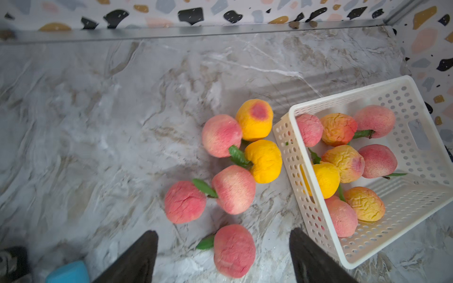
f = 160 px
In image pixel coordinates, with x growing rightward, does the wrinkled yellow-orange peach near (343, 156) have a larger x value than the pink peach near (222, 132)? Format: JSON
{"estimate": "yes"}
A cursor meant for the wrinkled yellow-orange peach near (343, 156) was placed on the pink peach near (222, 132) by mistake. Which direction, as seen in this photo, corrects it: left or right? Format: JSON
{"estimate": "right"}
